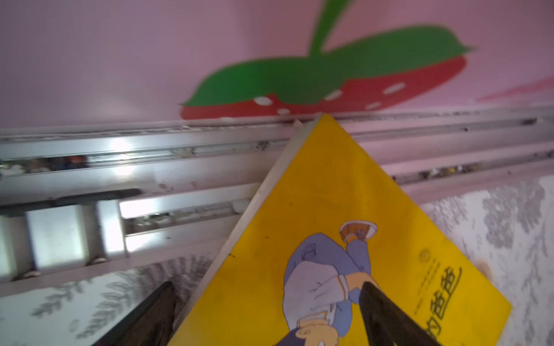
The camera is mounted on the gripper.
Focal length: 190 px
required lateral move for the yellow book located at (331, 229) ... right
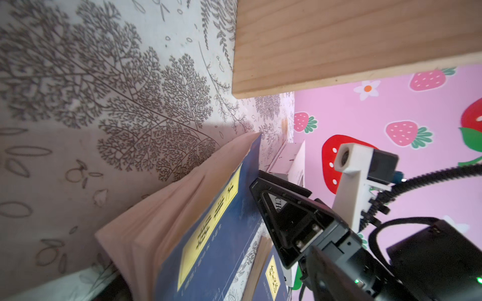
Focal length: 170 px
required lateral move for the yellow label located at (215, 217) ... left
